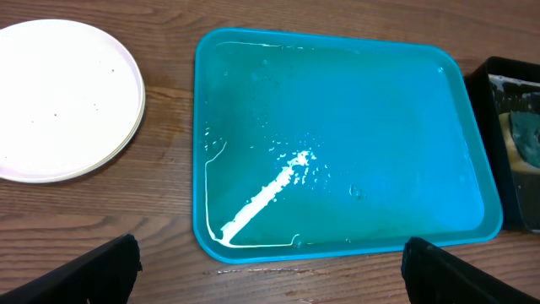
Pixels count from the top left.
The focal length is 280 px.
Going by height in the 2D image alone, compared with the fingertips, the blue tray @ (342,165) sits higher.
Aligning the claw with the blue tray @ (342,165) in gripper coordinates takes 4 inches to the right and 4 inches down.
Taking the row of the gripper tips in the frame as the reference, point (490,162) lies above it.
